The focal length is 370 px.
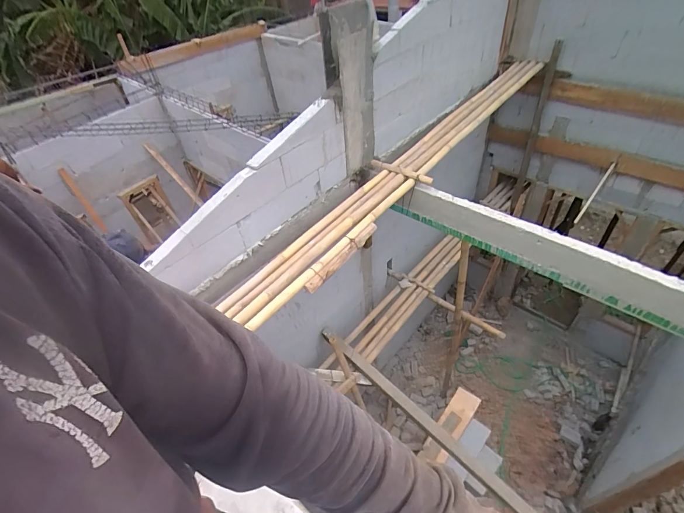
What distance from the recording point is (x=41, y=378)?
0.177 metres

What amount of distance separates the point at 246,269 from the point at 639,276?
2024mm

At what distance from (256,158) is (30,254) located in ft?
5.835

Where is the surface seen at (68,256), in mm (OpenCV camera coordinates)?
(-158, 0, 211)

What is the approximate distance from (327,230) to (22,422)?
1.924 meters

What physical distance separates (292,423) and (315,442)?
1.18 inches

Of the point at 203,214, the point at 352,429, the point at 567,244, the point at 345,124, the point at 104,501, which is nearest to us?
the point at 104,501

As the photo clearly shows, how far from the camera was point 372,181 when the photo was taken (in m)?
2.455

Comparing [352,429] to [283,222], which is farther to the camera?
[283,222]

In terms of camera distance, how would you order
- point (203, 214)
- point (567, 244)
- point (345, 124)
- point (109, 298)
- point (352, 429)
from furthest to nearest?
1. point (345, 124)
2. point (567, 244)
3. point (203, 214)
4. point (352, 429)
5. point (109, 298)

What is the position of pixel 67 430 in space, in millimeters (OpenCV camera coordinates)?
(-135, 86, 180)

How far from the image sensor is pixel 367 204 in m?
2.221

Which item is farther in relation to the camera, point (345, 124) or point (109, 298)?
point (345, 124)

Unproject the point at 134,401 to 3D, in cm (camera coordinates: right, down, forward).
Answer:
(-13.2, 9.2, 23.3)

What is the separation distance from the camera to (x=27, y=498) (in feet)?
0.504

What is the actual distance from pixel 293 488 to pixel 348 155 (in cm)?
227.5

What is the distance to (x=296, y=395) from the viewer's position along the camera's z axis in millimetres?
331

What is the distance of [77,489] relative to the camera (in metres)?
0.177

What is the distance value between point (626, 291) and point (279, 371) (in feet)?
7.131

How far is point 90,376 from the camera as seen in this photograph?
19.8 cm

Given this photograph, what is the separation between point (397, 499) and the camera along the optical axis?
345 mm

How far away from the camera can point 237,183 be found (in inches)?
72.05
